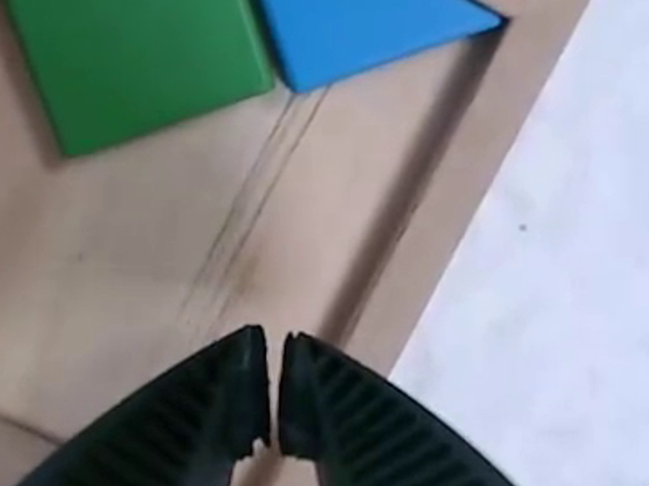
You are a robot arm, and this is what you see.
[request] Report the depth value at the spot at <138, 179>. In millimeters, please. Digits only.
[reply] 135
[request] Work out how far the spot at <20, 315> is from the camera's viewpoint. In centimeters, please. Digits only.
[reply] 13.9
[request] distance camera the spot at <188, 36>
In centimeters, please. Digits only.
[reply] 12.2
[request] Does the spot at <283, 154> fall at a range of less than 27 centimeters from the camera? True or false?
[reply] True
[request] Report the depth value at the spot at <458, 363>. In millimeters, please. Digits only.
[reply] 145
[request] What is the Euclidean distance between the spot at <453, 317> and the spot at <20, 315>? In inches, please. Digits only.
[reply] 3.0
